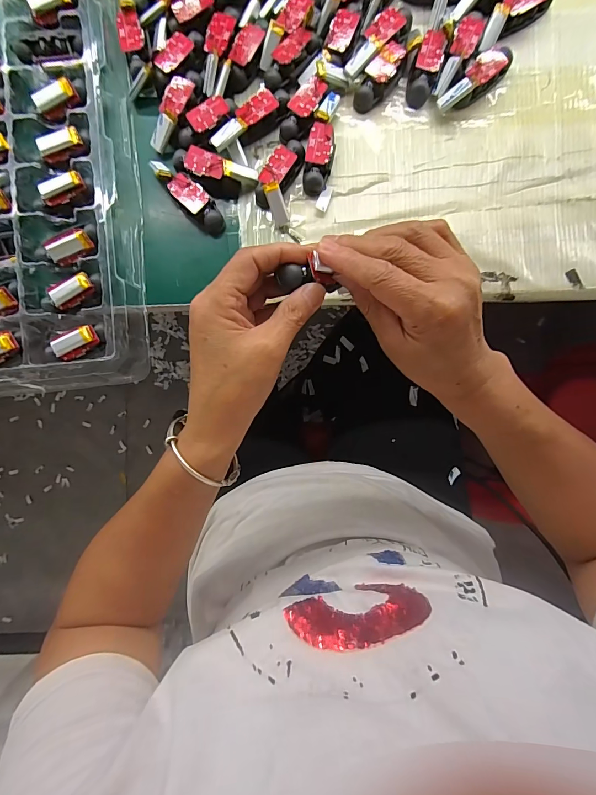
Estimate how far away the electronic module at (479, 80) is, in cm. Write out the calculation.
Edge pixels: (442, 114), (508, 48)
Real size ≈ 8.3 cm
Size in pixels = √((508 − 442)² + (114 − 48)²) = 93 px
Focal length ≈ 360 px
Depth = focal length × real size ÷ size in pixels = 360 × 8.3 ÷ 93 = 32.1 cm
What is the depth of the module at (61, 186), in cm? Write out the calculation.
Edge pixels: (40, 199), (83, 179)
Real size ≈ 4.0 cm
Size in pixels = √((83 − 40)² + (199 − 179)²) = 47 px
Depth = focal length × real size ÷ size in pixels = 360 × 4.0 ÷ 47 = 30.6 cm
